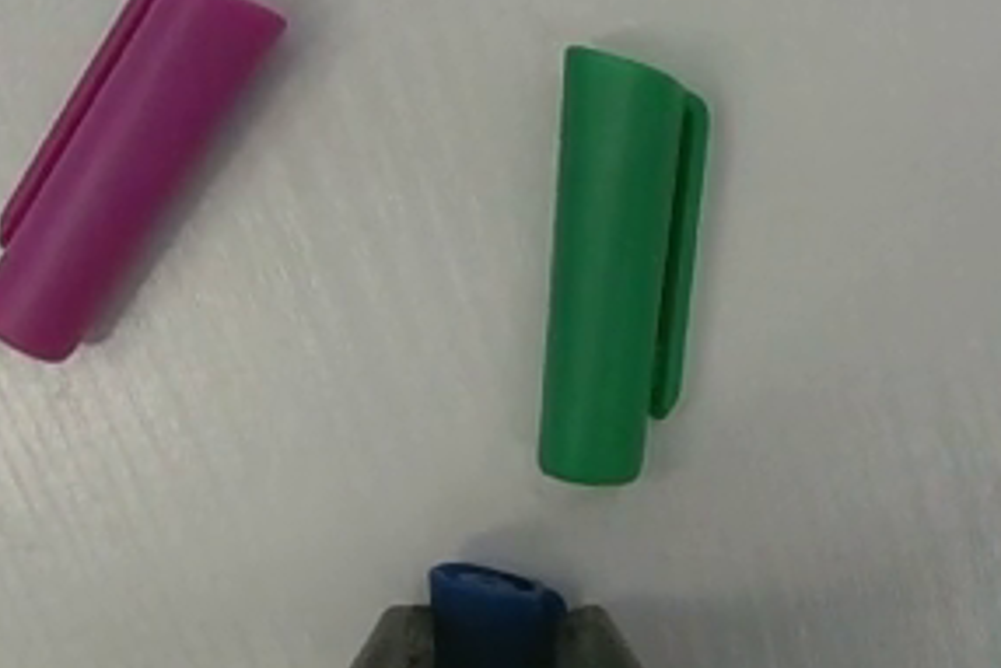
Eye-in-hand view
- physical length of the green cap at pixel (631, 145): 41mm
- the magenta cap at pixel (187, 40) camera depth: 128mm
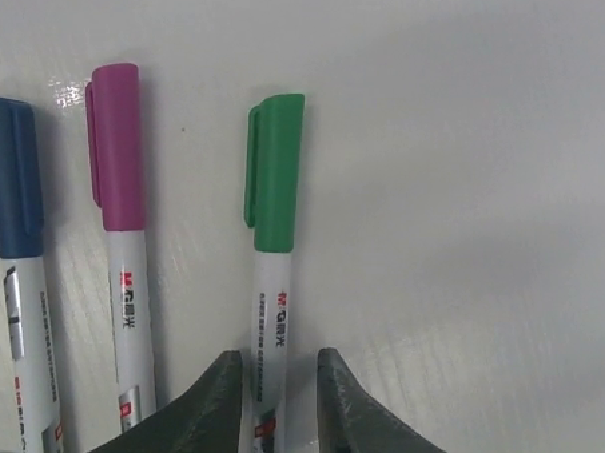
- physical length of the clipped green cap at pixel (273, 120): 40mm
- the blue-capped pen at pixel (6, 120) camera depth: 127mm
